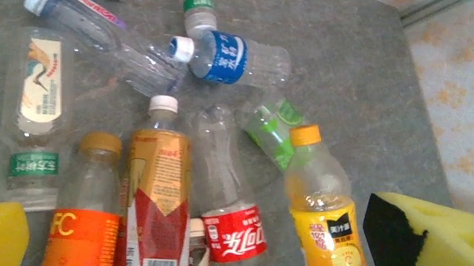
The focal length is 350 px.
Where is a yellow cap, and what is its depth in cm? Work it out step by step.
Position in the image: (304, 134)
Edge pixels: (290, 137), (319, 133)
Size in the image = √((319 - 290)² + (137 - 133)²) = 29 px
True size ≈ 3.0 cm
Distance = focal length · true size / size in the image = 350 · 3.0 / 29 = 36.2 cm
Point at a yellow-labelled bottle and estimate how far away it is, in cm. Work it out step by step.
Position in the image: (318, 185)
Edge pixels: (293, 217), (354, 204)
Size in the image = √((354 - 293)² + (217 - 204)²) = 62 px
True size ≈ 6.0 cm
Distance = focal length · true size / size in the image = 350 · 6.0 / 62 = 33.9 cm
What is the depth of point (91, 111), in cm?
37.4
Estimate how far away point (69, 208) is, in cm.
29.1
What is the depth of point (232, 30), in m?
0.515
